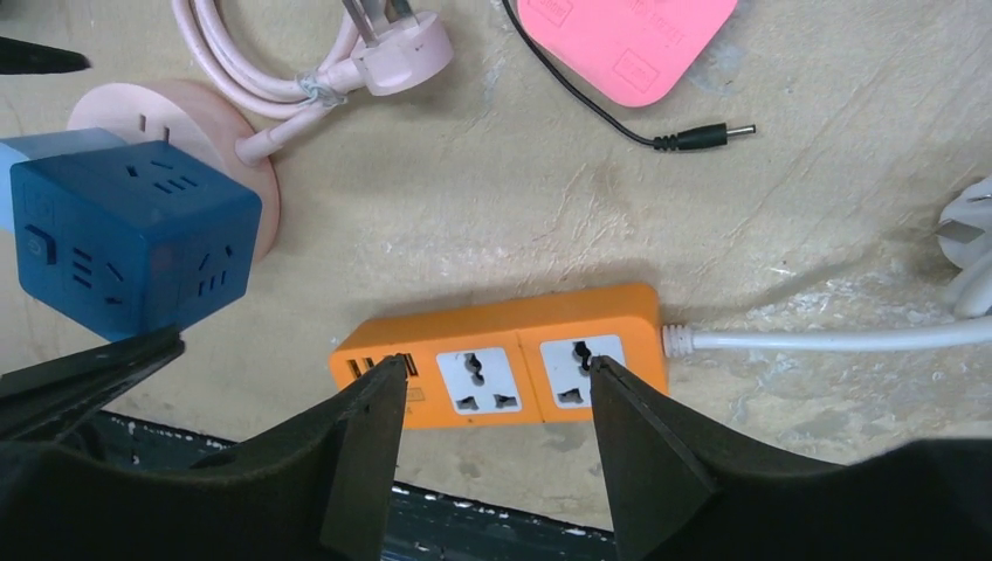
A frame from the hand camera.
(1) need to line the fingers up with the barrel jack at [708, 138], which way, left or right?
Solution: Right
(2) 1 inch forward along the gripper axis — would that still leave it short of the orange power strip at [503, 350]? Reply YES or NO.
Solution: YES
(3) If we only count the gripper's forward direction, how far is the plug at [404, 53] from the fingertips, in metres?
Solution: 0.101 metres
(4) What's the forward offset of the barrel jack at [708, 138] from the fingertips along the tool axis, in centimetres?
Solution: 8.6 centimetres
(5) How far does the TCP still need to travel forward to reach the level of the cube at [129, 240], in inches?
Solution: 2.0 inches
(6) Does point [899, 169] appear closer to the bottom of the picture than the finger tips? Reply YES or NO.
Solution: NO
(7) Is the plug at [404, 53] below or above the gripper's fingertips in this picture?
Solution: Above
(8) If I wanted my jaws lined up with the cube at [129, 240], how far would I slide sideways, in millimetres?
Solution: 129 millimetres left
